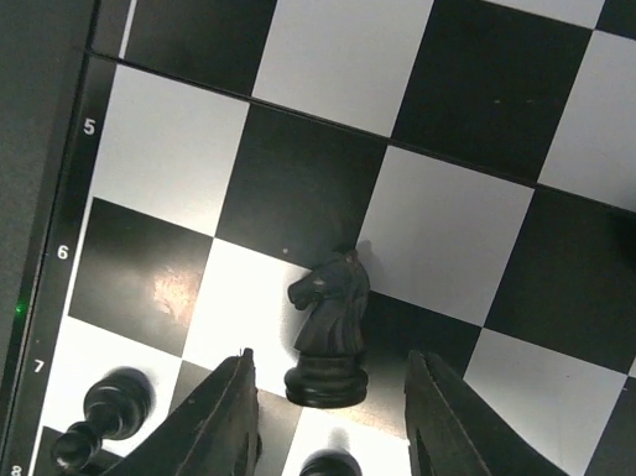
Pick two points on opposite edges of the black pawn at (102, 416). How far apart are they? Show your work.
Real size ~ 2.5 cm
Endpoints: (52, 449), (150, 386)
Size in the image = sqrt((150 - 52)**2 + (449 - 386)**2) = 117 px
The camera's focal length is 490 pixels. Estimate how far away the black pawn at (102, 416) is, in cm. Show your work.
Depth = focal length * real size / size in the image = 490 * 2.5 / 117 = 10.5 cm
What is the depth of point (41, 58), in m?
0.13
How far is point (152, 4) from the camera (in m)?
0.11
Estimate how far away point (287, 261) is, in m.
0.11
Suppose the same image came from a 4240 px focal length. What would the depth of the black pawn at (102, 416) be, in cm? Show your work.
Depth = focal length * real size / size in the image = 4240 * 2.5 / 117 = 90.6 cm
